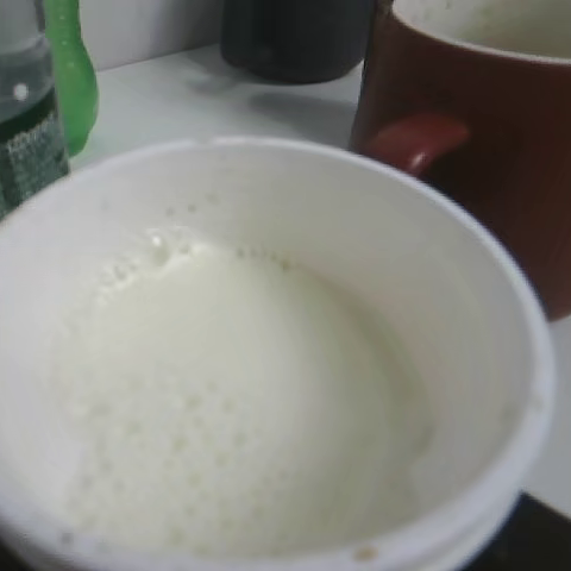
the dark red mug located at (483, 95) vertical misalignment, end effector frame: 6.3 cm up
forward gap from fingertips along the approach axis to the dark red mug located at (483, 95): 4.8 cm
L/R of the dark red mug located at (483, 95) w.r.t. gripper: right
